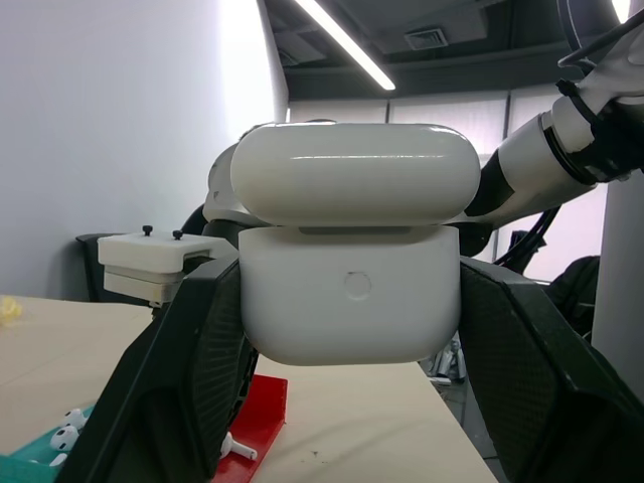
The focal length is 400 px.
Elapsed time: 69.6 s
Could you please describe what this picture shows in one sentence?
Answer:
A gripper with dark, textured fingers holds a glossy white object with rounded edges in front of the camera, with a robot arm and small coloured containers behind it.
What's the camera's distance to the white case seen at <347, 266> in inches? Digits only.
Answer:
3.3
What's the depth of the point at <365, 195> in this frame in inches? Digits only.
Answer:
3.0
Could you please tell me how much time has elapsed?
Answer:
The elapsed time is 69.6 s.
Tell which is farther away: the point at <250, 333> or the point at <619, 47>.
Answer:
point at <619, 47>
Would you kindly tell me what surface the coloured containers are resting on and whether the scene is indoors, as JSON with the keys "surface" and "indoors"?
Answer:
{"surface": "light beige tabletop", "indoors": true}
